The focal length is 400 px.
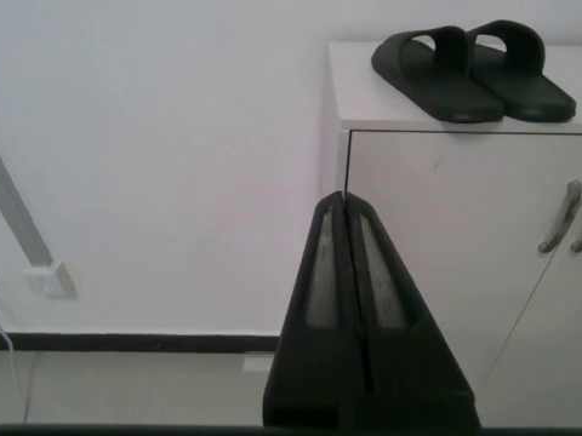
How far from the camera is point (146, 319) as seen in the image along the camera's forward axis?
1021 mm

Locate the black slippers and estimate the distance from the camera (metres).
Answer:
(477,70), 0.434 metres

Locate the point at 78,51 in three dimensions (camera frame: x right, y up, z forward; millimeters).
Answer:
(-343, 269, 650)

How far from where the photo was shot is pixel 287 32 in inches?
24.86

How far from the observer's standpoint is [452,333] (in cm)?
58.1

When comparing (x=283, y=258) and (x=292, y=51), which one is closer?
(x=292, y=51)

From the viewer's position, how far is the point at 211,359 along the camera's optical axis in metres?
1.081

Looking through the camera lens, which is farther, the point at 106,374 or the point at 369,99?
the point at 106,374

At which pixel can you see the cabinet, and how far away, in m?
(472,242), 0.470 m

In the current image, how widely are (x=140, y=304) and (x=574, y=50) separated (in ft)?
3.402

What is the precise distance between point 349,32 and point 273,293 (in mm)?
603

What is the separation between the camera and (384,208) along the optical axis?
0.438m

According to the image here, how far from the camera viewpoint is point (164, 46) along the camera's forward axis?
2.117ft

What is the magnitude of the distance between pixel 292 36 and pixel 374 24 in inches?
5.19

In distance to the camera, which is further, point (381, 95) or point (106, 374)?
point (106, 374)

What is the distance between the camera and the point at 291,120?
0.705 meters

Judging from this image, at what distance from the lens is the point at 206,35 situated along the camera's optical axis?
636 millimetres

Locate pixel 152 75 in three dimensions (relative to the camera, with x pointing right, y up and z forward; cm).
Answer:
(-23.2, 23.8, 67.0)

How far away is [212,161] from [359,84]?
0.385m
